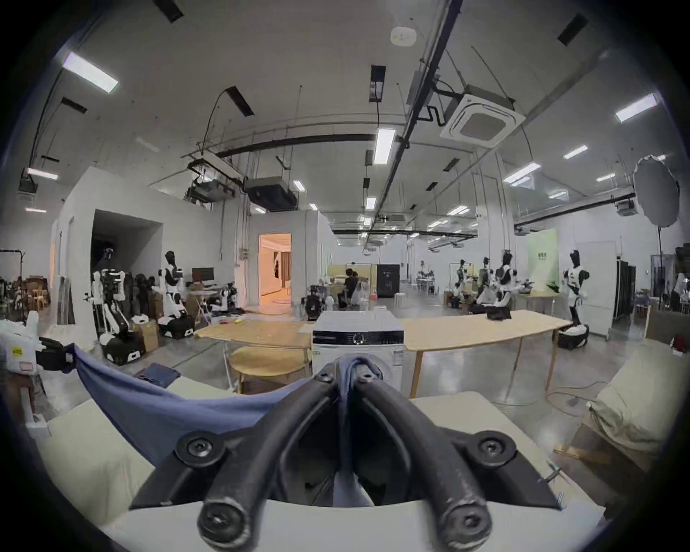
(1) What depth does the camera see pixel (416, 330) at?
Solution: 1.494 meters.
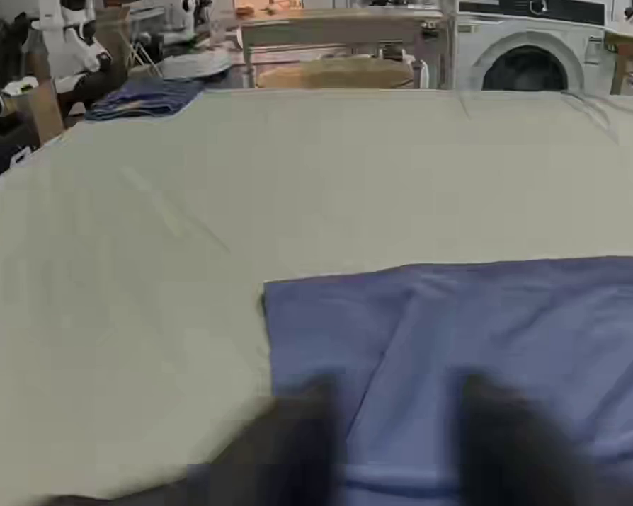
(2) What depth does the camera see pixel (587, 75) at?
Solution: 1.165 meters.
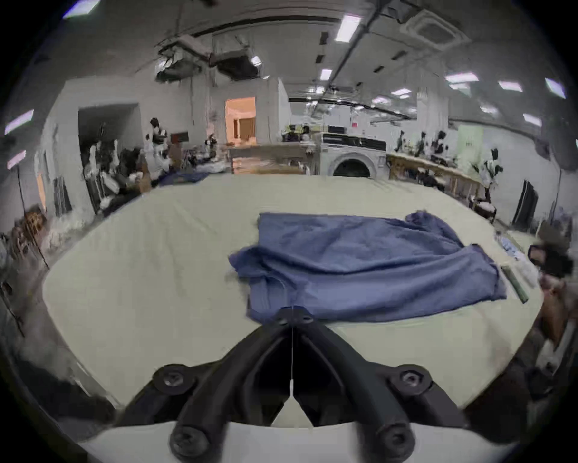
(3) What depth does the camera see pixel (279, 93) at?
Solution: 4.859 meters.
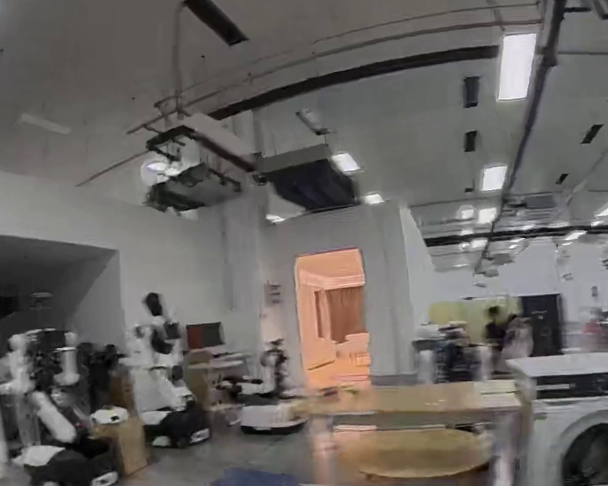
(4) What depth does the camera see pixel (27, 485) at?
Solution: 2.132 meters.
